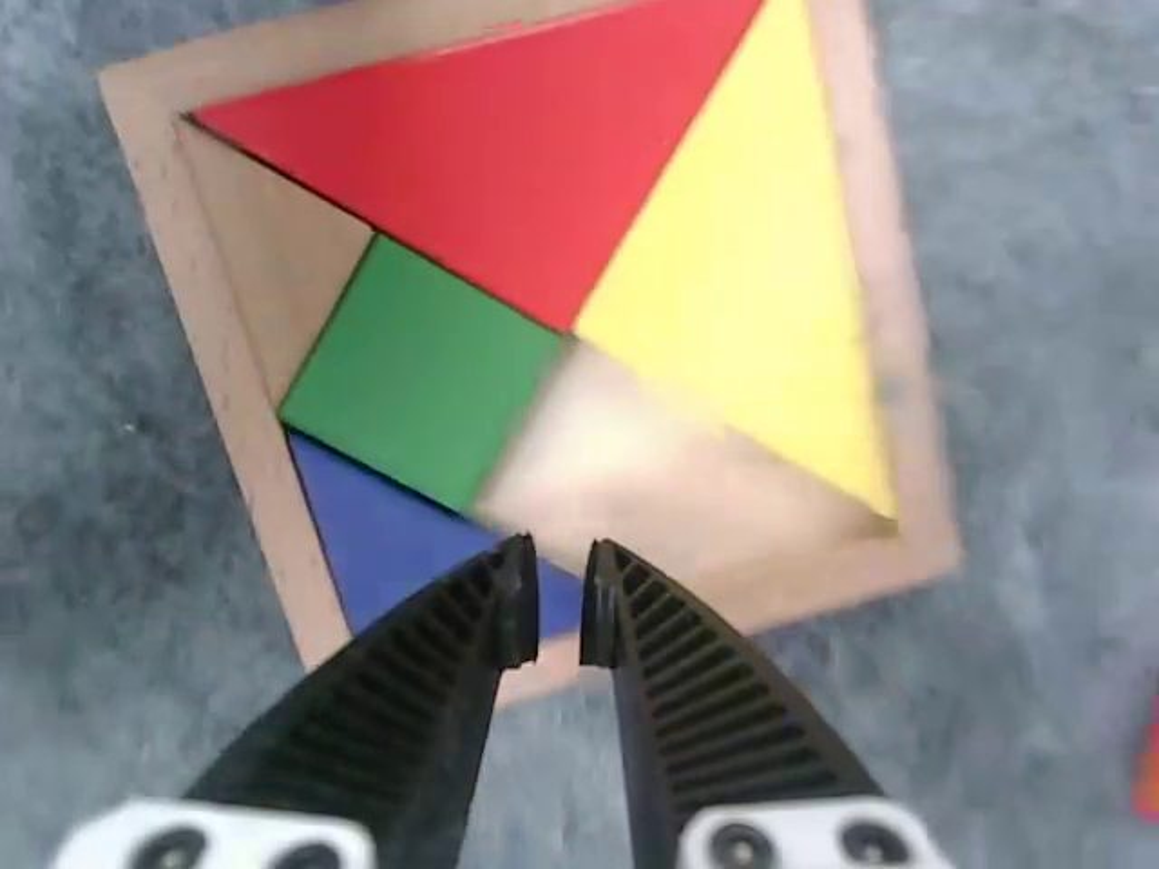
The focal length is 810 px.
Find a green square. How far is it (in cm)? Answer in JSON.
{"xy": [419, 372], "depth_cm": 13.7}
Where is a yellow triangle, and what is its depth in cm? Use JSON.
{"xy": [743, 272], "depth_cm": 14.0}
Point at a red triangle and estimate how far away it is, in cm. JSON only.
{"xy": [491, 147], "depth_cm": 13.2}
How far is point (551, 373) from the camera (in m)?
0.148
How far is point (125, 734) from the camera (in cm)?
15.4
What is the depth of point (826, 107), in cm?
13.6
